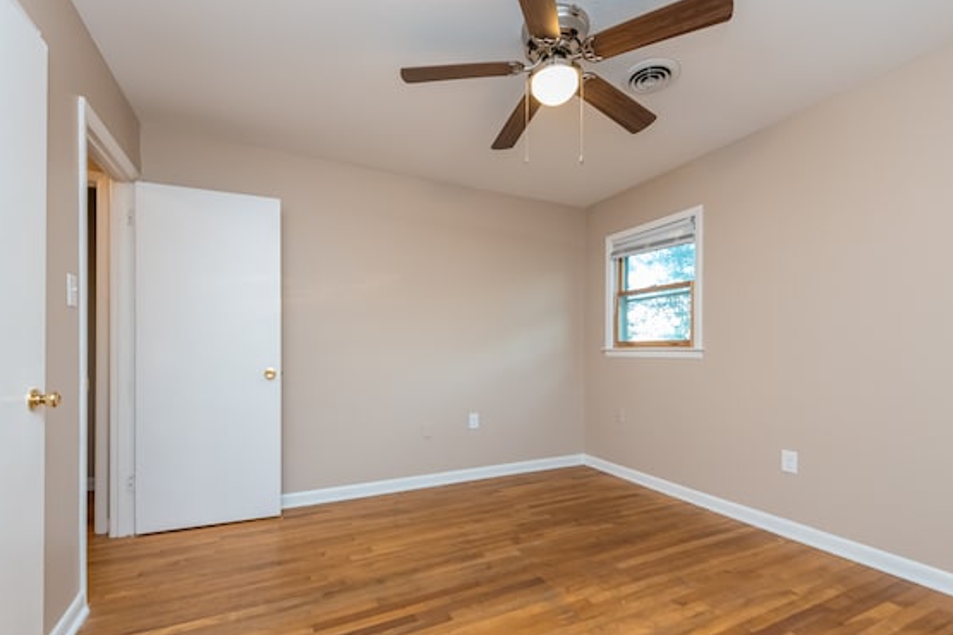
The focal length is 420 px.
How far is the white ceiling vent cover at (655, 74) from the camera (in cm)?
209.2
